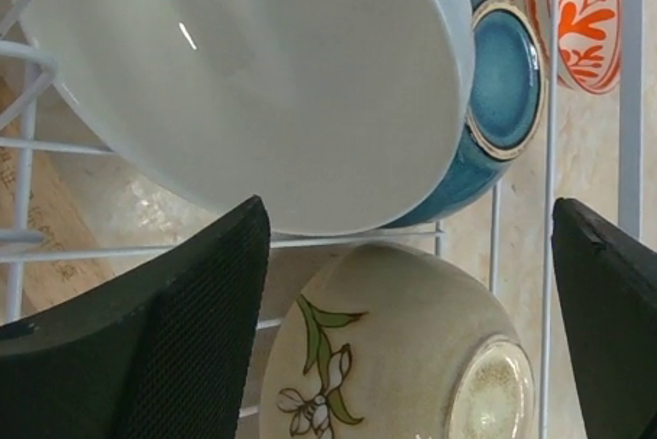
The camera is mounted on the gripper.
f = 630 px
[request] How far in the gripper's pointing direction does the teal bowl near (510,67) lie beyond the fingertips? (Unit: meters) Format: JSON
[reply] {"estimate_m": 0.092}
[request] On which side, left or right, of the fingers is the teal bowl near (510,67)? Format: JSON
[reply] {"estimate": "right"}
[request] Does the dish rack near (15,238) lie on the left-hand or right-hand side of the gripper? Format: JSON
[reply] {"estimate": "left"}
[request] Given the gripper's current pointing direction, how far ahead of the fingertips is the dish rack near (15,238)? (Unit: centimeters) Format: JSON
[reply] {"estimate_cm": 1.1}
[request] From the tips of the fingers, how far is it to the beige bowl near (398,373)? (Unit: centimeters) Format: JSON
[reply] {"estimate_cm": 8.9}
